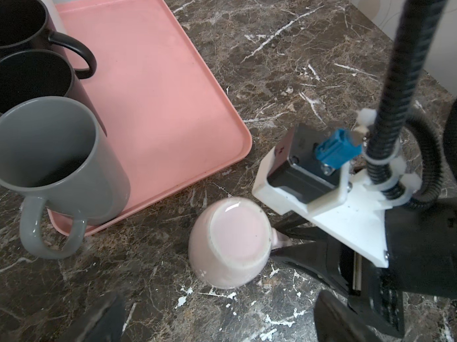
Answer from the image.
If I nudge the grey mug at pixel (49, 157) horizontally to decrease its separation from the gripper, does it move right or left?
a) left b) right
b

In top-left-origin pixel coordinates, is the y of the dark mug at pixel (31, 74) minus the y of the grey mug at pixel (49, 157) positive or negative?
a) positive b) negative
b

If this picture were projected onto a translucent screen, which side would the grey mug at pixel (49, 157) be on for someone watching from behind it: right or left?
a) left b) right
b

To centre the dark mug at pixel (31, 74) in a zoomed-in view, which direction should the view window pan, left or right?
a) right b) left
b

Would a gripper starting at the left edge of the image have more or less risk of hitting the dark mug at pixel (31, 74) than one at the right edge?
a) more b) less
a

